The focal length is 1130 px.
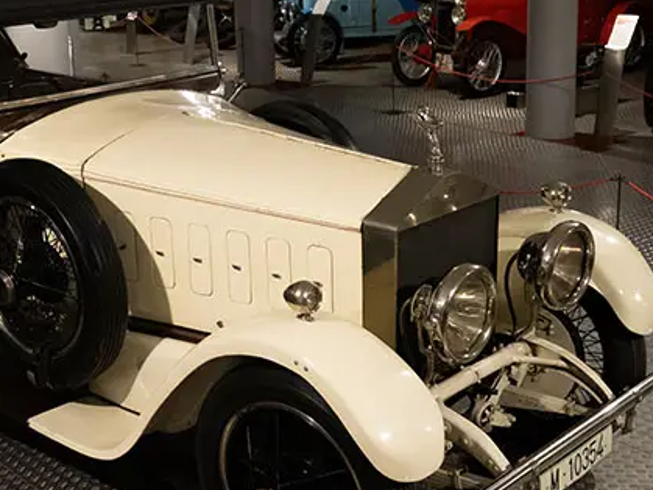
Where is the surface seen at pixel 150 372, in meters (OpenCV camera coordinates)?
(-0.59, 0.43, 3.84)

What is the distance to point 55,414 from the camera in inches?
150

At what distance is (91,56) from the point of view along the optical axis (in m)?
14.1

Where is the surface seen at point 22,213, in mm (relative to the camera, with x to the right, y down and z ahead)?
(-997, -105, 3750)

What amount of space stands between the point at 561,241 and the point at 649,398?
1.40 metres

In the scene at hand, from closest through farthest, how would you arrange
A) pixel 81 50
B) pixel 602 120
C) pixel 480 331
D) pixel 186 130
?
pixel 480 331 < pixel 186 130 < pixel 602 120 < pixel 81 50

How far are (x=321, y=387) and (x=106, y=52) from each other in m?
12.2

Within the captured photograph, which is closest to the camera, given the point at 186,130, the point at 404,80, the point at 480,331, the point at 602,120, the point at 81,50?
the point at 480,331

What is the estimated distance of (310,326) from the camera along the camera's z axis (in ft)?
10.2

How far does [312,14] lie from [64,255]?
886cm

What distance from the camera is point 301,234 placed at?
11.4ft

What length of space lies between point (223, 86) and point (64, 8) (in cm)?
80

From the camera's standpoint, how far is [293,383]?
305 centimetres

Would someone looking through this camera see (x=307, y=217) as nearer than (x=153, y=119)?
Yes

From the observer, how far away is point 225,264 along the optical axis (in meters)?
3.67

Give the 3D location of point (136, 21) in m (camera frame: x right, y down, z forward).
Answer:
(-2.57, -3.03, 15.45)

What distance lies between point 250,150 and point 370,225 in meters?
0.72

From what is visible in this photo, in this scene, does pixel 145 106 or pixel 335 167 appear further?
pixel 145 106

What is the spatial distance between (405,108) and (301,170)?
7.26 metres

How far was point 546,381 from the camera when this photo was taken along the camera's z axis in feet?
12.6

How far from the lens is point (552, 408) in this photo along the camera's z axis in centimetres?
359

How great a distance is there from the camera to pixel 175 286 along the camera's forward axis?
3.82 meters

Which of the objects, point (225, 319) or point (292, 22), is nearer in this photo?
point (225, 319)
